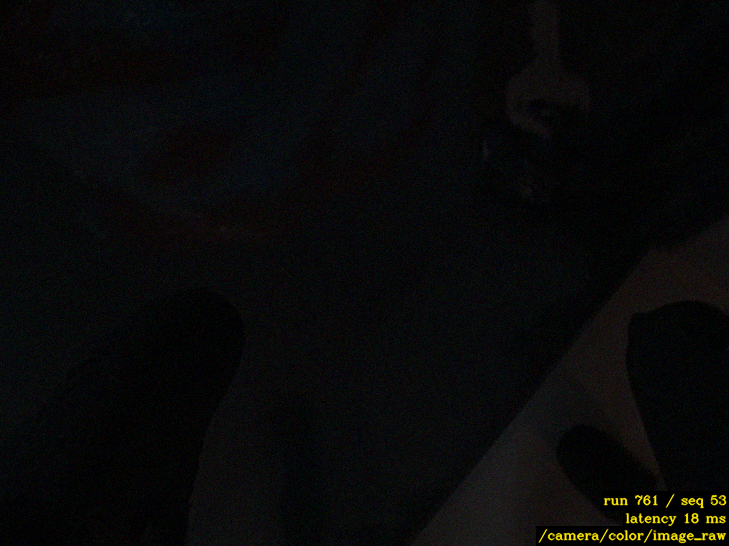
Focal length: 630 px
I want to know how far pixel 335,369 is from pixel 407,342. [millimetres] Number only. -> 22
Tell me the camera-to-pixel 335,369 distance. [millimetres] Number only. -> 166
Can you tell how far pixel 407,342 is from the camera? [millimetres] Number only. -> 156
